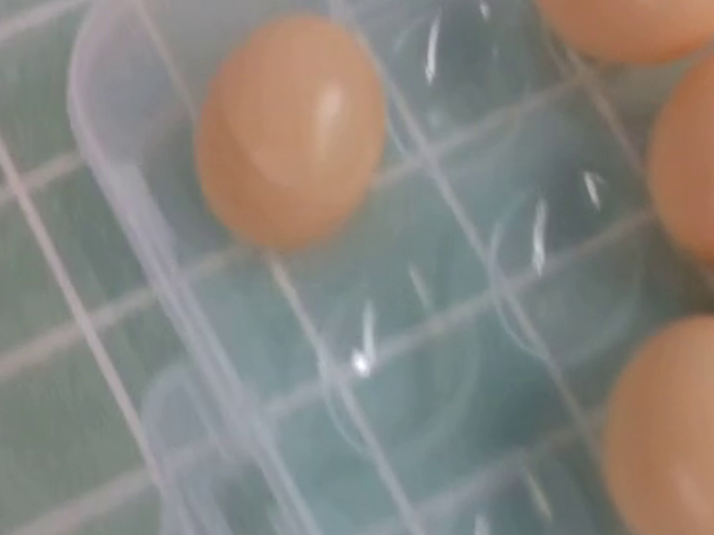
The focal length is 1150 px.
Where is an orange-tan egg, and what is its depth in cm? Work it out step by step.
Pixel: (289, 137)
Opposite edges: (255, 243), (329, 22)
Apparent size = sqrt((329 - 255)^2 + (243 - 22)^2) = 233 px
Physical size ≈ 5.5 cm
Distance from the camera = focal length * physical size / apparent size = 1150 * 5.5 / 233 = 27.1 cm
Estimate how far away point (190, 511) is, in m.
0.284
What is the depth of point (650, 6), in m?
0.271
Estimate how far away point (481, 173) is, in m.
0.301
